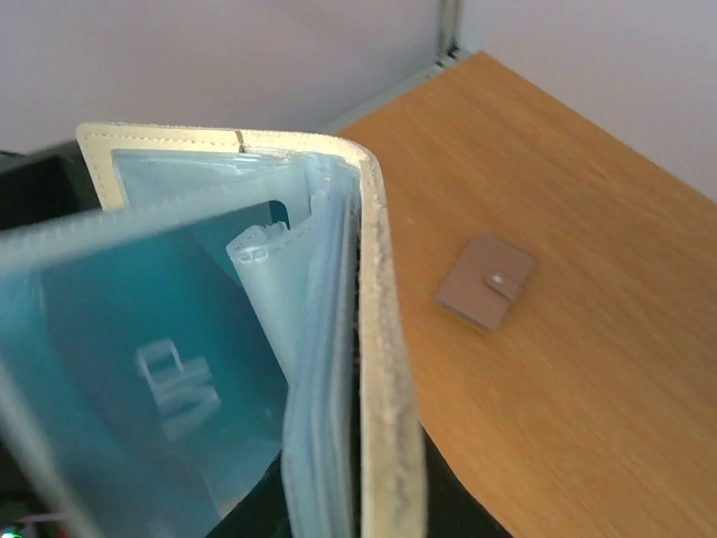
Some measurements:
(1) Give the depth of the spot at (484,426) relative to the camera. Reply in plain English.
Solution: Judging by eye, the spot at (484,426) is 17.2 inches from the camera.
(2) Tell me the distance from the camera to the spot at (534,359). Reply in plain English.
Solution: The z-distance from the camera to the spot at (534,359) is 18.3 inches.
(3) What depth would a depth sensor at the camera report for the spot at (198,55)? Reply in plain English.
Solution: The depth of the spot at (198,55) is 21.2 inches.
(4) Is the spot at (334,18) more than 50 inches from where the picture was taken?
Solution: No.
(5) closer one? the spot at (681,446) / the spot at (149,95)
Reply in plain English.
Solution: Comparing the spot at (681,446) with the spot at (149,95), the nearer to the camera is the spot at (681,446).
